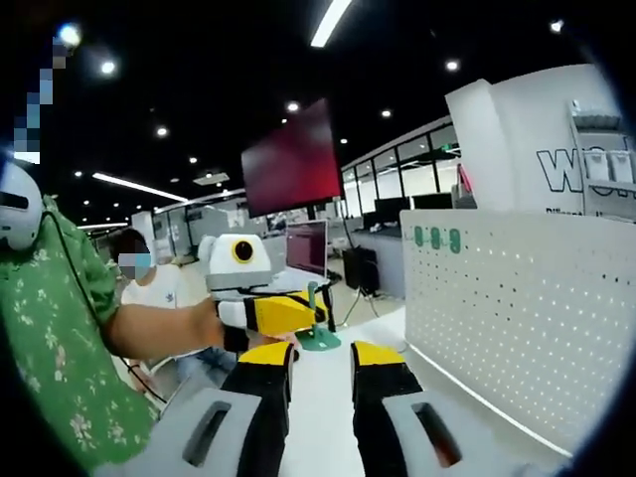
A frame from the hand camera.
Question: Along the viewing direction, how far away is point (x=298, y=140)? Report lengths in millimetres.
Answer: 683 millimetres

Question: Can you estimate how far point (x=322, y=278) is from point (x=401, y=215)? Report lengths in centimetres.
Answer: 46.1 centimetres

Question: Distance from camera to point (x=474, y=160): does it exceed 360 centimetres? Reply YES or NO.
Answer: NO

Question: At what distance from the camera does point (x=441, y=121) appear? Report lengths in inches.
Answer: 109.2 inches

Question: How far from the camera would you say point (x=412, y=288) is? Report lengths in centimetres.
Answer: 47.0 centimetres

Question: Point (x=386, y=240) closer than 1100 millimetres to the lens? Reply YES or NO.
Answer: NO

